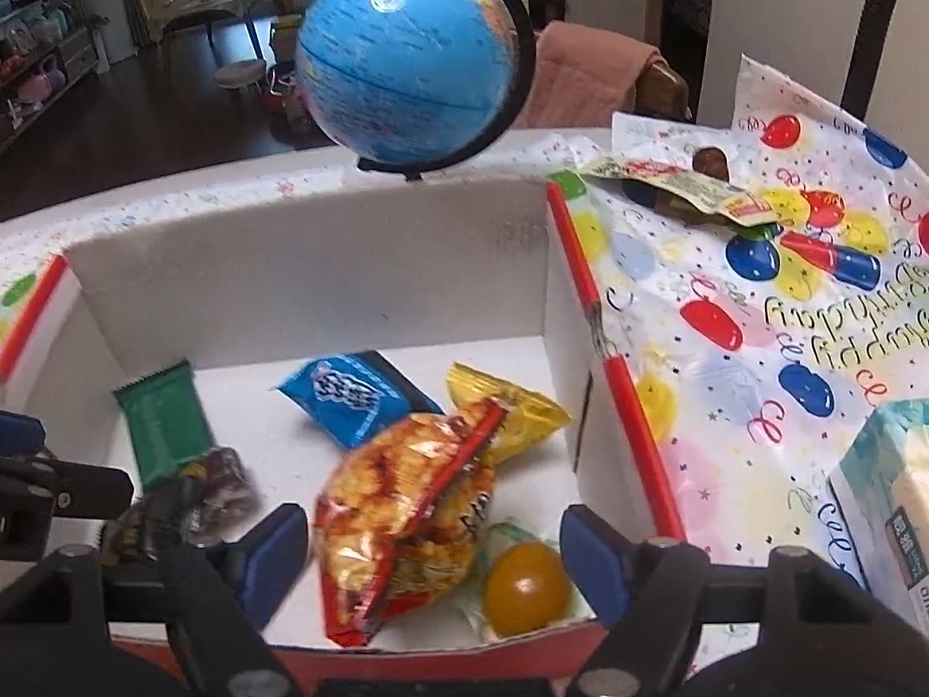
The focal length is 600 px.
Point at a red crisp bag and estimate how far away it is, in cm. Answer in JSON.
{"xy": [402, 508], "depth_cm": 20.4}
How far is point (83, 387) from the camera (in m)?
0.30
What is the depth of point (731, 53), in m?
0.84
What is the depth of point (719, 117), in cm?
94.6
